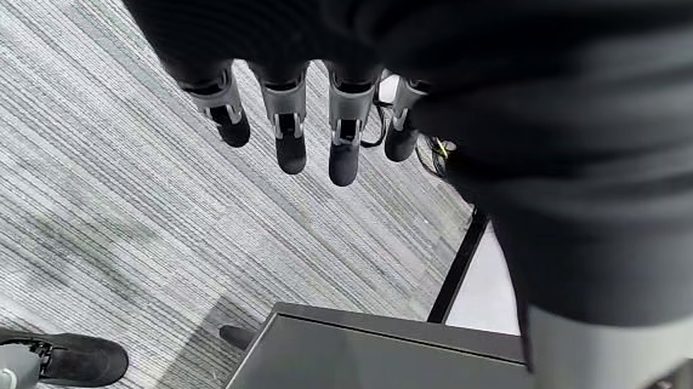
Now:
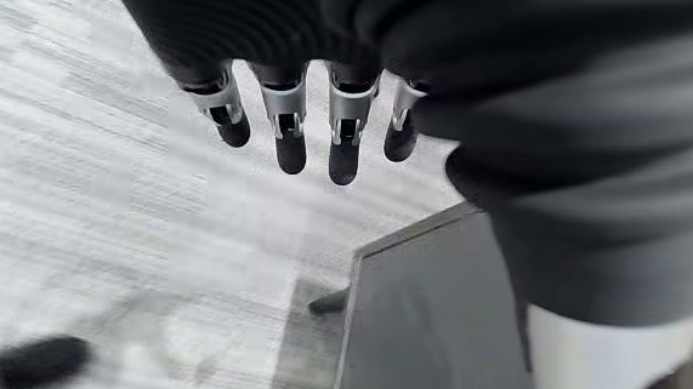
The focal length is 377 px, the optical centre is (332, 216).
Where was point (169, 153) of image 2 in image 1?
[143, 124]
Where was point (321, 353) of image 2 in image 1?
[214, 380]
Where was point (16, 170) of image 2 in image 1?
out of view
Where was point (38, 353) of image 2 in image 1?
out of view
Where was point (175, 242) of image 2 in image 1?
[109, 216]
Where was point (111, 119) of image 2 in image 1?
[97, 68]
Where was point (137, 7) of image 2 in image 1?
on the gripper
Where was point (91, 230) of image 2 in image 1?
[25, 171]
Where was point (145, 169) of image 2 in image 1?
[110, 130]
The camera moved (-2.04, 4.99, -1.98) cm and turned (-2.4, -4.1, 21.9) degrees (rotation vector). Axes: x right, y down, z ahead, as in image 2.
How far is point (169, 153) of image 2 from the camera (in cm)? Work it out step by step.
Match in image 1: (143, 124)
Lens distortion: small
Without the rotation = (143, 124) rotated by (2.4, 4.1, -21.9) degrees = (151, 181)
Disparity in y = 181 − 153 = 28 px
Pixels from centre = 181 − 216 = -35 px
Depth = (focal length × move down − pixels from centre × move ahead) ÷ disparity = (377 × 4.99 − (-35) × (-1.98)) ÷ 28 = (1881.23 − 69.3) ÷ 28 = 1811.93 ÷ 28 = 64.7 cm
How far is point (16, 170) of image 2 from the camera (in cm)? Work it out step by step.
Match in image 1: out of view, so can't triangulate
Depth by eye ≈ 55.2 cm
